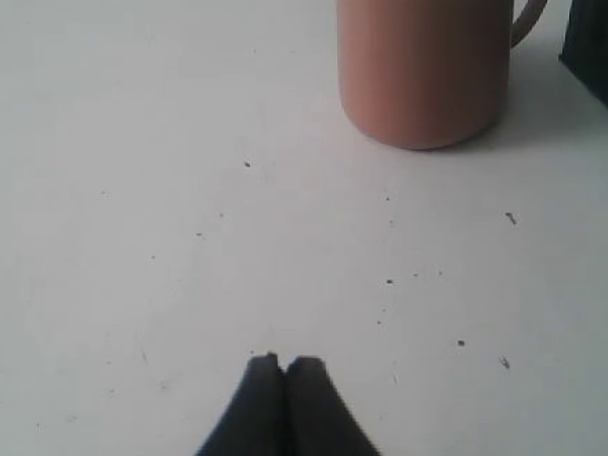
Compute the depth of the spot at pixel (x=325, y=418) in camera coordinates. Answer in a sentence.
The depth of the spot at pixel (x=325, y=418) is 93 mm.
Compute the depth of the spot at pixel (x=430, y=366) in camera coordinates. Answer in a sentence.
The depth of the spot at pixel (x=430, y=366) is 253 mm.
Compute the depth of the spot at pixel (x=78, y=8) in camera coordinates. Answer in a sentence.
The depth of the spot at pixel (x=78, y=8) is 497 mm.
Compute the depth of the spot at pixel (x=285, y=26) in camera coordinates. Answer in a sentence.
The depth of the spot at pixel (x=285, y=26) is 443 mm.
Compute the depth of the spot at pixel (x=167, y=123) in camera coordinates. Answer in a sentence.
The depth of the spot at pixel (x=167, y=123) is 380 mm.
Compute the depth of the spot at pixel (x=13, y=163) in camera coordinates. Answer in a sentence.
The depth of the spot at pixel (x=13, y=163) is 369 mm.
